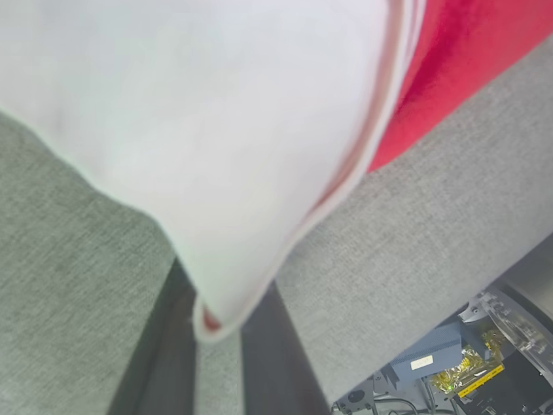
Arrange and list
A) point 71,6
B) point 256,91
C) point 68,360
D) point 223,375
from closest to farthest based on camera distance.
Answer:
point 71,6 < point 256,91 < point 68,360 < point 223,375

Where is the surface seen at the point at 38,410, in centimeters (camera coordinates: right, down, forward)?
(-9.0, 7.8, 11.0)

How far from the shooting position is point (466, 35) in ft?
0.311

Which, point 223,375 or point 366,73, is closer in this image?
point 366,73

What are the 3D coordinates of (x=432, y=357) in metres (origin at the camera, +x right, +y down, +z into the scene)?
(0.223, 0.216, 0.491)

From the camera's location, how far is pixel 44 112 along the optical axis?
7.0 cm

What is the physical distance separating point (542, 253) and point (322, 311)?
318 millimetres

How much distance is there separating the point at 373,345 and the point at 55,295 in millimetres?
127

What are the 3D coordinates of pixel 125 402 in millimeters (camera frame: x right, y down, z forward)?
(-25, 32, 50)

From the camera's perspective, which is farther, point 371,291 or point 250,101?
point 371,291

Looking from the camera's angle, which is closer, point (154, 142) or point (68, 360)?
point (154, 142)

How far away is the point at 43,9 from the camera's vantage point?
6.1 centimetres

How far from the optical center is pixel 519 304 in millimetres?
346

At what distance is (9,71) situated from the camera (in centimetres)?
6.4

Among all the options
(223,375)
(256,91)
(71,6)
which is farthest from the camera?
(223,375)

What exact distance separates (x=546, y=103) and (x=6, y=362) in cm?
20.2

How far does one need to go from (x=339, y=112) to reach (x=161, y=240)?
6.4cm

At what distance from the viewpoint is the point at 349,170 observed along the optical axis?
103mm

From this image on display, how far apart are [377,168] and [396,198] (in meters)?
0.015

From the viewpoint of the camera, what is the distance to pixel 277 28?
0.078 meters

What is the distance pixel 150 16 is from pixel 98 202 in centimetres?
4.9

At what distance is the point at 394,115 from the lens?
9.9 cm

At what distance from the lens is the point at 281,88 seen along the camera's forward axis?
0.085 meters
